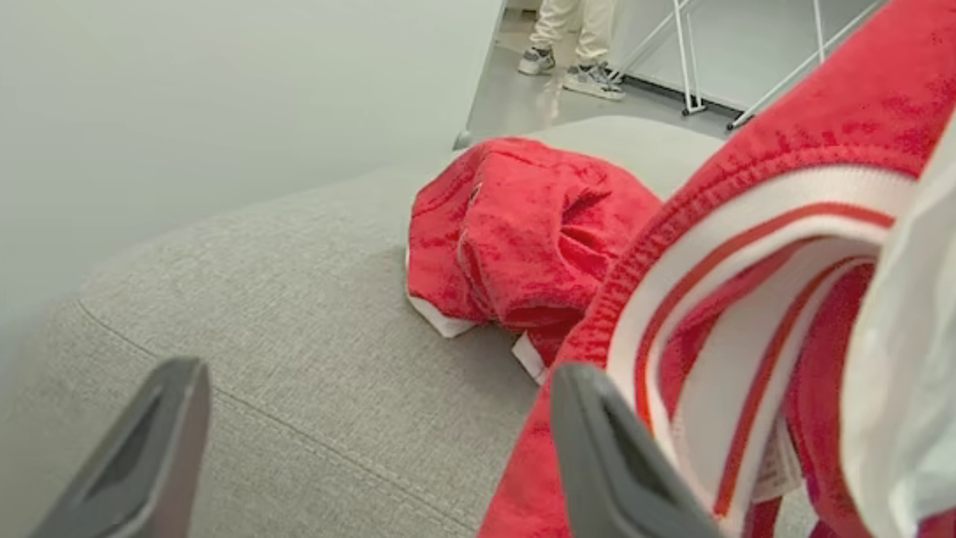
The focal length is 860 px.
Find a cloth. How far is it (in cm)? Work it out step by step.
Position in the image: (529, 217)
Edge pixels: (446, 334), (570, 153)
Size in pixels = sqrt((570 - 446)^2 + (334 - 153)^2) = 219 px
True size ≈ 10.6 cm
Distance from the camera = focal length * true size / size in pixels = 860 * 10.6 / 219 = 41.6 cm
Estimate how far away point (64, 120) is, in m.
0.721
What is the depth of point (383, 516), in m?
0.357
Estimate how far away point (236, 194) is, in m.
0.978
